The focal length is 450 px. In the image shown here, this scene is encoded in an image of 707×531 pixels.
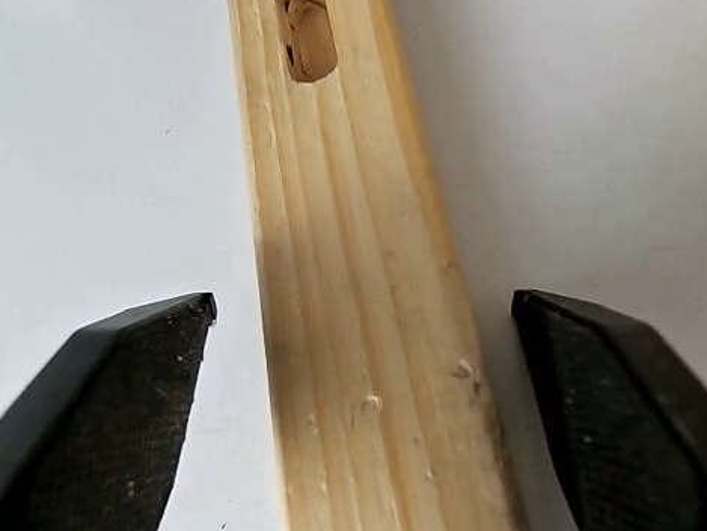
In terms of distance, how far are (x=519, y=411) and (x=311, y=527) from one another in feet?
0.149

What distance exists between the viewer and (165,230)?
0.119 meters

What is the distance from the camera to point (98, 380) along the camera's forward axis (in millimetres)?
61

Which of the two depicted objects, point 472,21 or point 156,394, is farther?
point 472,21

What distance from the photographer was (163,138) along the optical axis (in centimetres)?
13.0

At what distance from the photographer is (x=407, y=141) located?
0.098 metres

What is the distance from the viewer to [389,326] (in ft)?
0.283

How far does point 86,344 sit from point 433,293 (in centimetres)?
5.9

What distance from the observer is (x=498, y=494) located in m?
0.074

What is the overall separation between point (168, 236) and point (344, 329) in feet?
0.193

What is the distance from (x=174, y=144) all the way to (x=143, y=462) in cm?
8.9

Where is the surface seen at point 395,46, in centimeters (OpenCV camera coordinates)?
(1.0, -5.3, 11.1)

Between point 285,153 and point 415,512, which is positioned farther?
point 285,153

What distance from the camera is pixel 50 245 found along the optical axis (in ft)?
0.408

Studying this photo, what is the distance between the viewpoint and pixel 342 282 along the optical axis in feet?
0.298

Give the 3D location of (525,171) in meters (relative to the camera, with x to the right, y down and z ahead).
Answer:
(0.040, -0.022, 0.107)

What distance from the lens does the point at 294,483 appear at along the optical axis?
0.084 m

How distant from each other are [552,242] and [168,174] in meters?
0.100

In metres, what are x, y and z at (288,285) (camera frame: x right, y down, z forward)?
(-0.014, 0.004, 0.095)

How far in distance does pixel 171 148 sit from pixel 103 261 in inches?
1.42

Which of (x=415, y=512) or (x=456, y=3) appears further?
(x=456, y=3)
